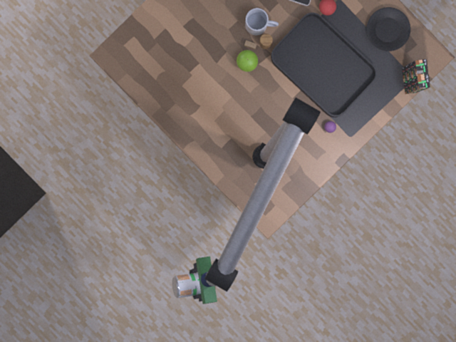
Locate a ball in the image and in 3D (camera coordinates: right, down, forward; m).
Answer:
(327, 6), at (0.326, -0.539, 2.371)

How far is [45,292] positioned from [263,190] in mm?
1634

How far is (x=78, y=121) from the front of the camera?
10.054 ft

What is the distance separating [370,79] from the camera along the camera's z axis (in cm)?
242.6

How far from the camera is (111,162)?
3.066 meters

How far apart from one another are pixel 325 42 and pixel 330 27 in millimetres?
54

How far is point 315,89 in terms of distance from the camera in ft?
7.959

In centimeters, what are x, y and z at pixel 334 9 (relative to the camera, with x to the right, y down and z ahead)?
(35.2, -53.3, 238.5)

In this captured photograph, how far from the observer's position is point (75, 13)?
3061mm

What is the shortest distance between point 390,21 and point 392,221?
0.975 m

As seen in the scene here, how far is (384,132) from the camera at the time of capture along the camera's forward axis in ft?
10.055

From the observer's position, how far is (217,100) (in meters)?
2.430

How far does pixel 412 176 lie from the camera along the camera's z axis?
3066mm

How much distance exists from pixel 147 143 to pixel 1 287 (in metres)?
0.873

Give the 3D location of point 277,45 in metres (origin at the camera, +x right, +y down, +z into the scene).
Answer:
(0.164, -0.413, 2.388)

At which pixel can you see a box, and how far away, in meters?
[416, 76], 2.263 meters

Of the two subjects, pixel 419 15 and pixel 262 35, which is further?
pixel 419 15

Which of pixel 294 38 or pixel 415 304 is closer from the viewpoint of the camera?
pixel 294 38
